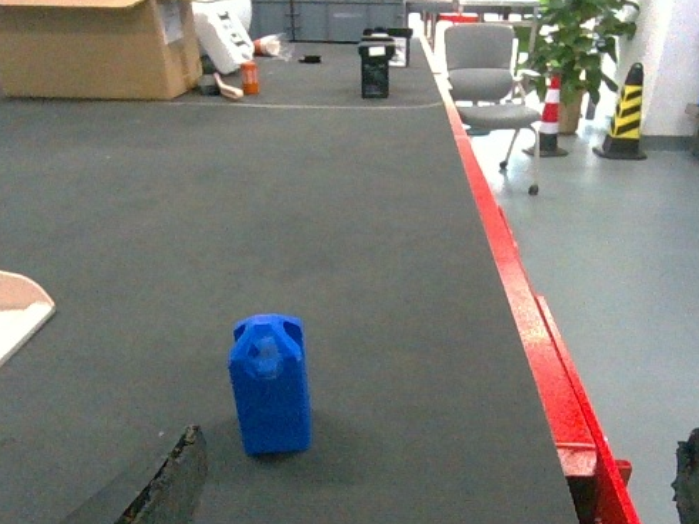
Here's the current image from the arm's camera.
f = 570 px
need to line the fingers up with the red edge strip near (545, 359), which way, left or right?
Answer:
right
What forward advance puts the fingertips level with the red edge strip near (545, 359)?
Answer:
~34.4 cm
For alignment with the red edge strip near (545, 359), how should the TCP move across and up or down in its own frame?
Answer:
right 12.9 cm / down 21.9 cm
